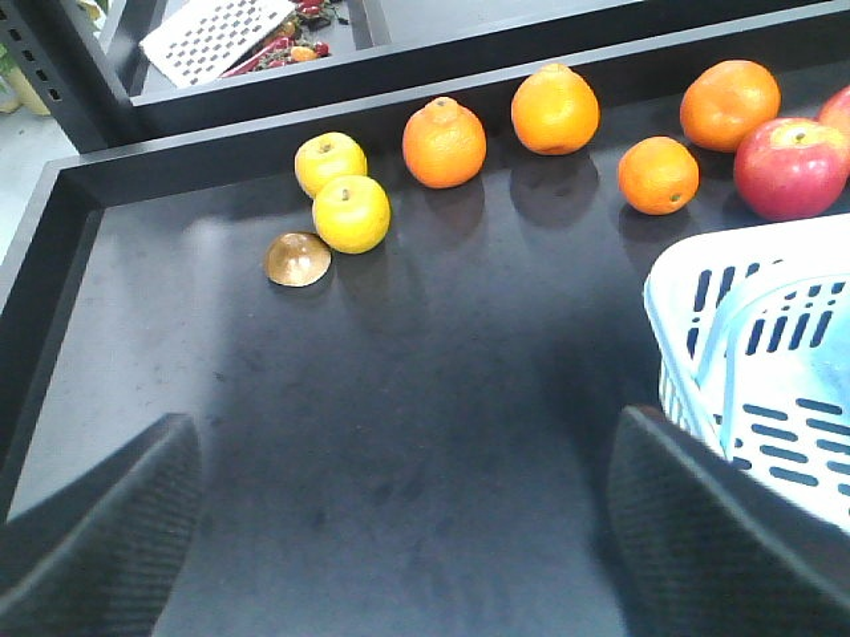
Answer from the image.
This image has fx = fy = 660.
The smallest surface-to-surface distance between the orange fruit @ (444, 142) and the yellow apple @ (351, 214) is 0.05 meters.
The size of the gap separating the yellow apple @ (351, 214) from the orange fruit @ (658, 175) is 0.23 meters.
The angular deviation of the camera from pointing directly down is 38 degrees.
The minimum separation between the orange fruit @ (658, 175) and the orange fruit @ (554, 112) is 0.06 meters.
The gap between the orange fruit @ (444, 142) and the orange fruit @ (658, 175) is 0.14 meters.
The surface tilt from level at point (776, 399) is 9 degrees.
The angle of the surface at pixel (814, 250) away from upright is 7 degrees.
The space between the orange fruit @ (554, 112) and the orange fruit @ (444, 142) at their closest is 0.03 meters.
